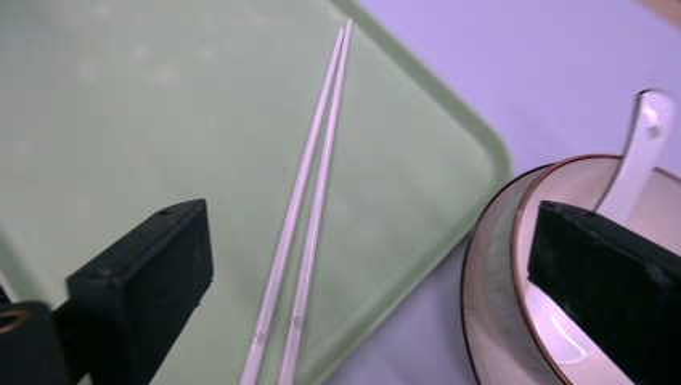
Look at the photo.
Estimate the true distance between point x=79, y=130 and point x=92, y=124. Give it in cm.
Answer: 0.8 cm
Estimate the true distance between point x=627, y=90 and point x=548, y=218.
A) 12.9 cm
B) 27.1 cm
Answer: B) 27.1 cm
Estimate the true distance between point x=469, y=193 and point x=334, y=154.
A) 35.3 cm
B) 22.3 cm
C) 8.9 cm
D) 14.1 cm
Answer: C) 8.9 cm
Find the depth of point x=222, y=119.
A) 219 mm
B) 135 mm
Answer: A) 219 mm
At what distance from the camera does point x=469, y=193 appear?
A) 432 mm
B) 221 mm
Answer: B) 221 mm
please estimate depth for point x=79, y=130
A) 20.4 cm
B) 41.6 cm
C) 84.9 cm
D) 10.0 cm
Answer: A) 20.4 cm
